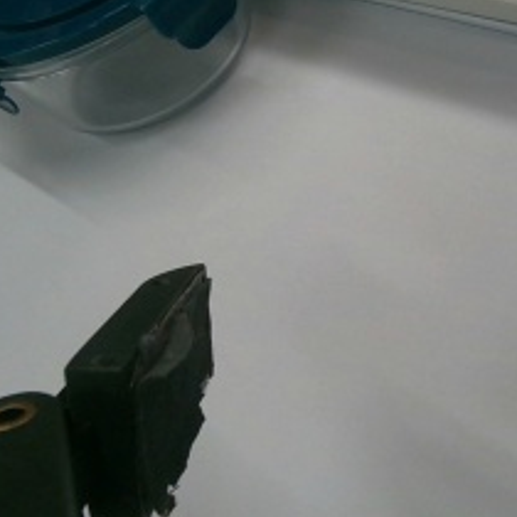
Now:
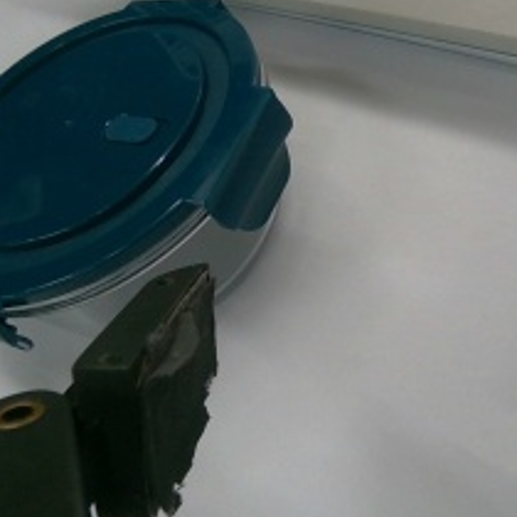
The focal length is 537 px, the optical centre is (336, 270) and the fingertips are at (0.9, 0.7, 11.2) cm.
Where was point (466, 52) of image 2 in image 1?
[472, 23]
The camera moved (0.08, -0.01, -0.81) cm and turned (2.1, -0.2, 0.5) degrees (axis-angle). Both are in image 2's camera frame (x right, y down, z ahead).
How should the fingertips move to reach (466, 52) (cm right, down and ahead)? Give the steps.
Match in image 1: (472, 23)
Lens distortion: small
Corrected for the turn = (472, 23) rotated by (-2.1, 0.2, -0.5) degrees = (470, 45)
Disparity in y = 45 - 52 = -7 px, too small to triangulate
Estimated depth ≈ 25.7 cm
Right of the camera = (x - centre x) * depth / focal length = (466 - 336) * 25.7 / 537 = 6.2 cm
Down from the camera = (y - centre y) * depth / focal length = (52 - 270) * 25.7 / 537 = -10.4 cm
From the fingertips = (right, down, depth) - fingertips = (6.2, -10.4, 25.7) - (0.9, 0.7, 11.2) = (5.3, -11.1, 14.5) cm
Between the fingers? no
